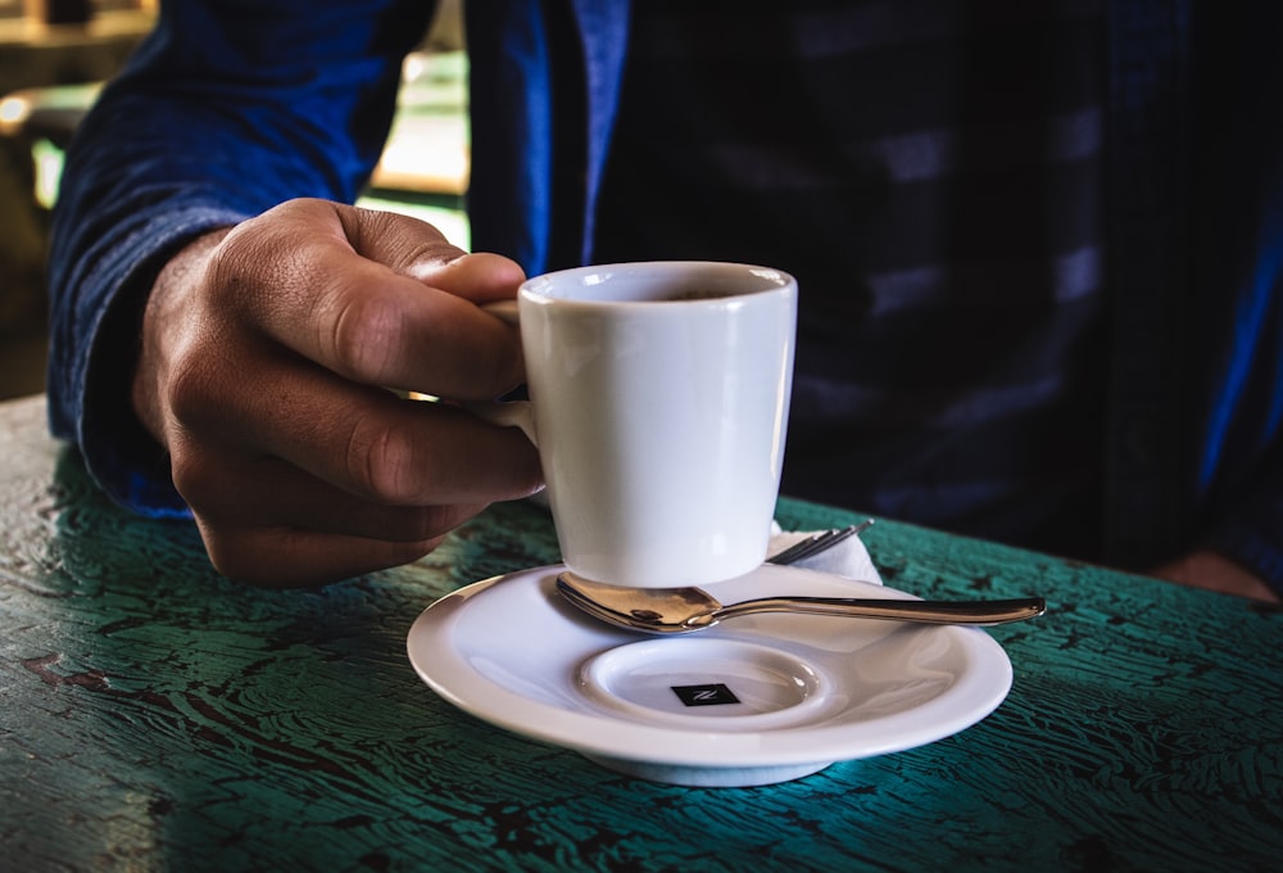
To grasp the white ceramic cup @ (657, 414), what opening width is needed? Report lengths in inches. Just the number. 2.5
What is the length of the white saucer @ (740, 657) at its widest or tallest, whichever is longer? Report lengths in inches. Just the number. 4.9
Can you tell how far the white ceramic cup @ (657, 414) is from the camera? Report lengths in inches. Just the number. 15.2
